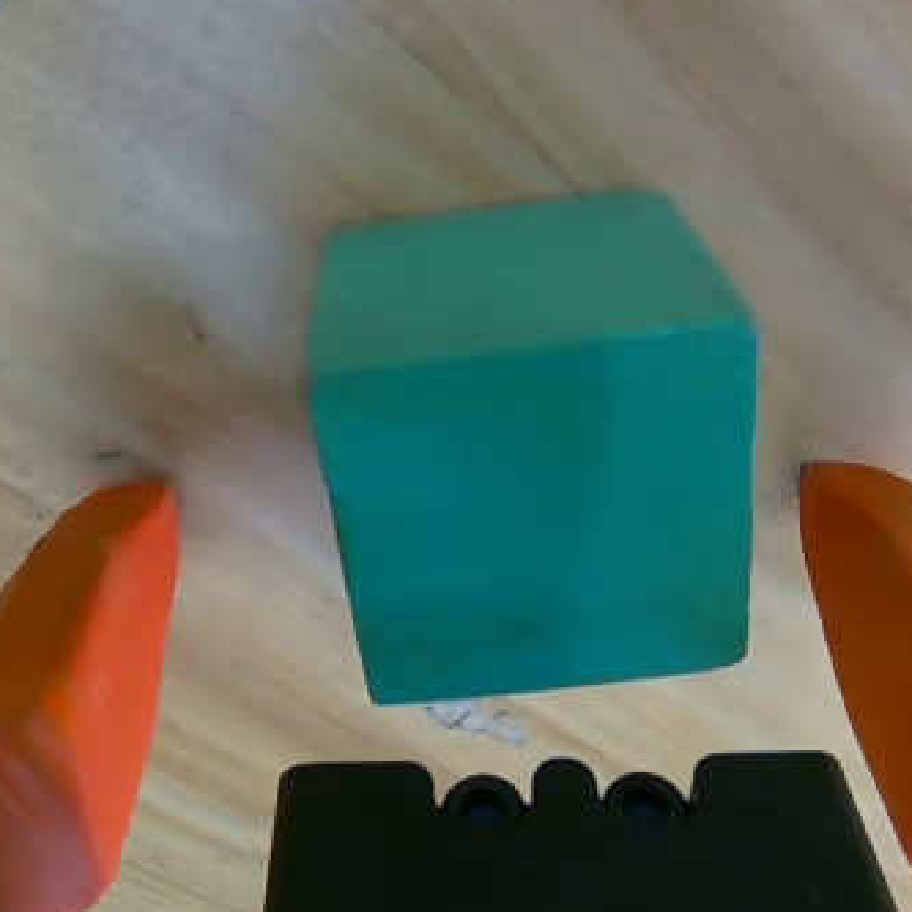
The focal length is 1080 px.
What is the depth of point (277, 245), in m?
0.131
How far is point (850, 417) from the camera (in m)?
0.146
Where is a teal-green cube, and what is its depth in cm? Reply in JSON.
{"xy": [532, 373], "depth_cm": 9.6}
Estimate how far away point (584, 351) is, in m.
0.095
